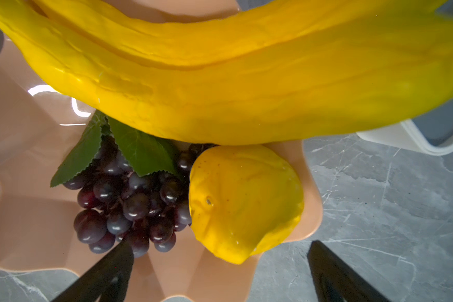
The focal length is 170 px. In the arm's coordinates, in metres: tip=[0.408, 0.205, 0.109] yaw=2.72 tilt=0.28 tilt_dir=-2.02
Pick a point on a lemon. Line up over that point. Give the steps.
Lemon: at (246, 201)
Going straight down, the gripper lands at: (224, 251)
Gap right in the picture ~ 0.011 m
Gap up in the picture ~ 0.026 m
Picture right, in the arm's axes = (cos(yaw), sin(yaw)) = (cos(2.72), sin(2.72)) = (-0.912, 0.409)
Picture up, in the arm's axes = (-sin(yaw), cos(yaw)) = (-0.409, -0.912)
Move = gap right * picture right + gap up * picture up = 0.011 * (-0.912, 0.409) + 0.026 * (-0.409, -0.912) = (-0.021, -0.019) m
Target = tip + move = (0.408, 0.205) + (-0.021, -0.019) = (0.387, 0.186) m
Distance to move = sqrt((-0.021)**2 + (-0.019)**2) = 0.028 m
Already lined up (within 0.02 m)? 0.028 >= 0.02, so no
